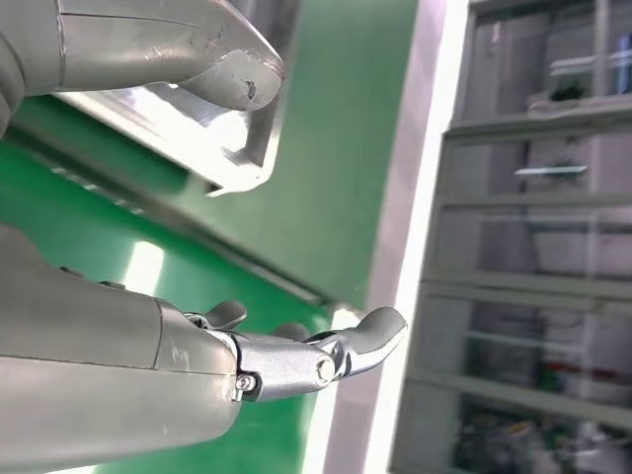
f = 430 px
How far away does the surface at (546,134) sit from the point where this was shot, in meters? About 2.584 meters
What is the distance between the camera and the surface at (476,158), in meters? About 2.788 meters
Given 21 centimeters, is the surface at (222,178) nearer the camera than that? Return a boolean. False
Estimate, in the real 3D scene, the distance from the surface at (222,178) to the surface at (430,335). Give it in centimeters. About 243.0 centimeters
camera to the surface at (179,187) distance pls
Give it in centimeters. About 37.4 centimeters
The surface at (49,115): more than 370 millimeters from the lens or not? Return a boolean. False
